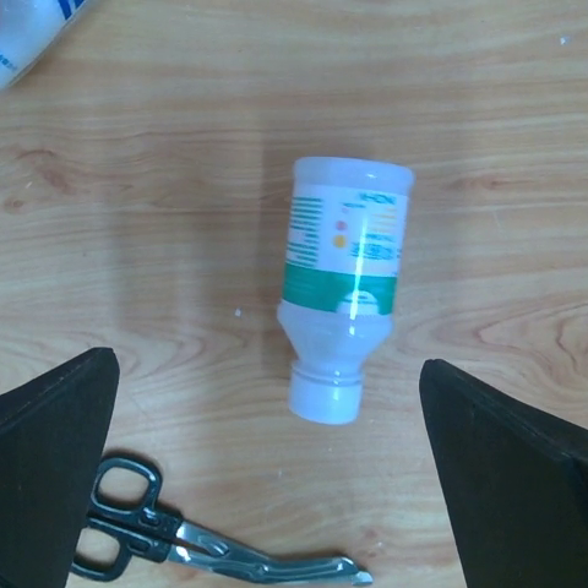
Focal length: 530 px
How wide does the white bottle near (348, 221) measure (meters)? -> ~0.040 metres.
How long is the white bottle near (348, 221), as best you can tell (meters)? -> ~0.100 metres.
